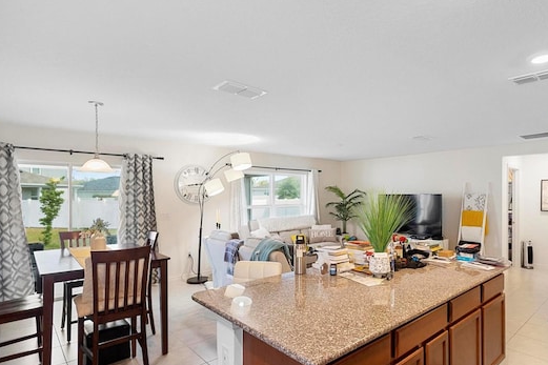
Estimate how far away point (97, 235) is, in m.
3.410
